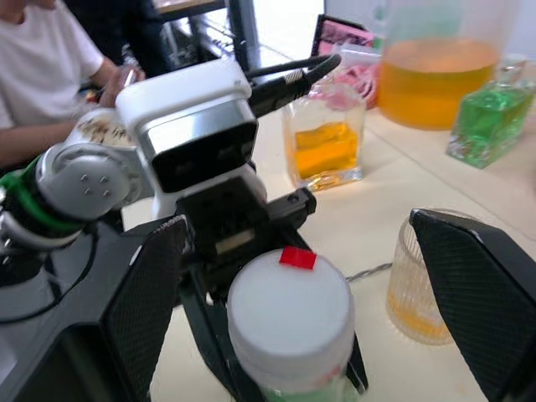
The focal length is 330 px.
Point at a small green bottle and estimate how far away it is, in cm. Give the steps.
Position in the image: (486, 126)
Opposite edges: (473, 165), (512, 61)
Size in pixels = √((512 − 473)² + (165 − 61)²) = 111 px
Actual size ≈ 12.9 cm
Distance = focal length × actual size / size in pixels = 330 × 12.9 / 111 = 38.4 cm
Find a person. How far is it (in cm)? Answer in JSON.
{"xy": [46, 74], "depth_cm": 91.3}
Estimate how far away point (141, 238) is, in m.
0.08
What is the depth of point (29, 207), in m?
0.22
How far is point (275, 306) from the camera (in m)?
0.10
